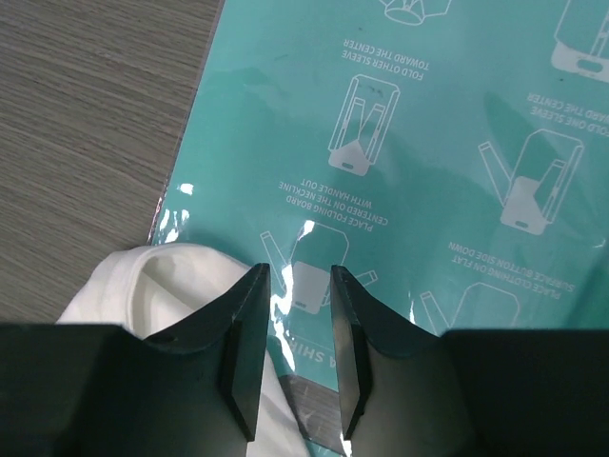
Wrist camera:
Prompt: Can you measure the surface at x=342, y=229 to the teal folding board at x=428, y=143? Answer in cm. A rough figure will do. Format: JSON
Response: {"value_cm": 6}

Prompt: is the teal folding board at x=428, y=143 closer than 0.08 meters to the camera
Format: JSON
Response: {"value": false}

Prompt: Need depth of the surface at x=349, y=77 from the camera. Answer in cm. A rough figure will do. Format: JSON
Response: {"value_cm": 17}

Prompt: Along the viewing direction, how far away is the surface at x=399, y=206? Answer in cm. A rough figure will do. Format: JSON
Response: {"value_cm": 17}

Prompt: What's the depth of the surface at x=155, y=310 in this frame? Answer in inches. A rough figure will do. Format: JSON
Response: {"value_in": 7}

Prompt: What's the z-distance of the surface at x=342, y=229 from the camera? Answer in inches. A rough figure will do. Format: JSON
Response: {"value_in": 7}

